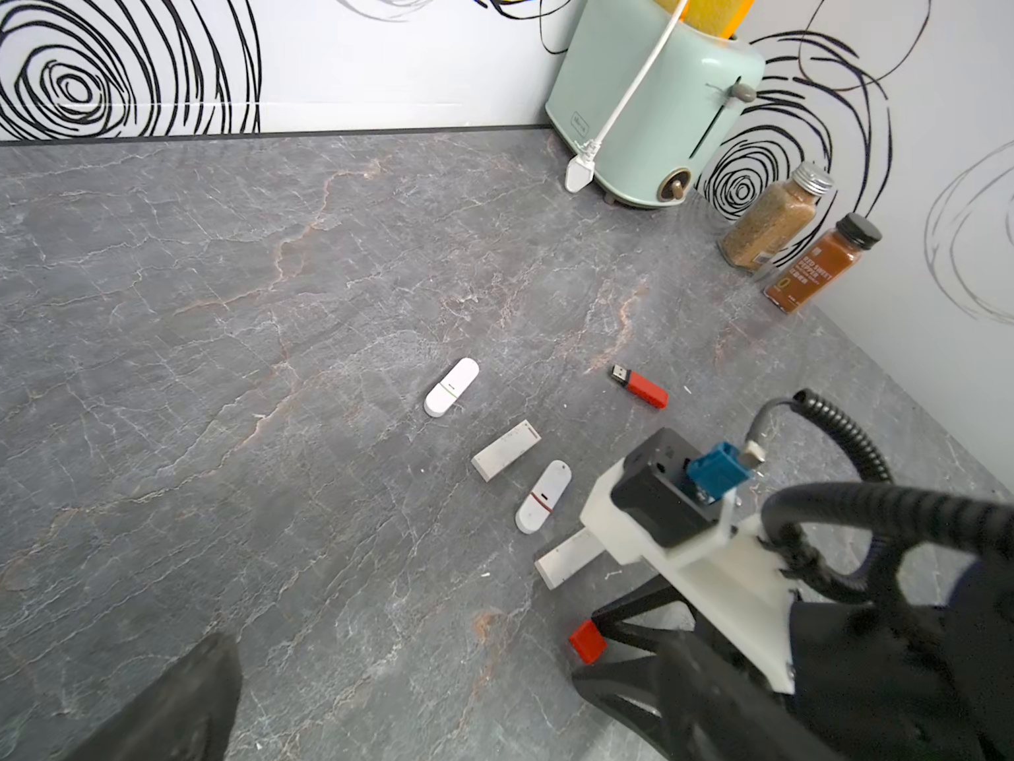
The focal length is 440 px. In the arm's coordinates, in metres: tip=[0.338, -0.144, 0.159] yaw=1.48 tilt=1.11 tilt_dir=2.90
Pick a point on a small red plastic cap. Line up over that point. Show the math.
Small red plastic cap: pixel (587, 639)
Where the gripper would land: (349, 699)
Offset right in the image ≈ 0.135 m
Offset up in the image ≈ 0.030 m
Image right, in the arm's axes = (cos(yaw), sin(yaw)) = (cos(1.48), sin(1.48)) = (0.091, 0.996)
Image up, in the arm's axes = (-sin(yaw), cos(yaw)) = (-0.996, 0.091)
Move = offset right × image right + offset up × image up = 0.135 × (0.091, 0.996) + 0.030 × (-0.996, 0.091) = (-0.018, 0.137) m
Goal = tip + move = (0.338, -0.144) + (-0.018, 0.137) = (0.320, -0.007) m
Distance to move = √((-0.018)² + 0.137²) = 0.138 m
Lined up already (within 0.02 m)? 0.138 ≥ 0.02, so no
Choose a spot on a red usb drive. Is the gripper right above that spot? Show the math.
Red usb drive: pixel (640, 386)
Where the gripper would land: (349, 699)
Offset right in the image ≈ 0.224 m
Offset up in the image ≈ 0.220 m
Image right, in the arm's axes = (cos(yaw), sin(yaw)) = (cos(1.48), sin(1.48)) = (0.091, 0.996)
Image up, in the arm's axes = (-sin(yaw), cos(yaw)) = (-0.996, 0.091)
Move = offset right × image right + offset up × image up = 0.224 × (0.091, 0.996) + 0.220 × (-0.996, 0.091) = (-0.199, 0.243) m
Goal = tip + move = (0.338, -0.144) + (-0.199, 0.243) = (0.139, 0.099) m
Distance to move = √((-0.199)² + 0.243²) = 0.314 m
Lined up (within 0.02 m)? 0.314 ≥ 0.02, so no
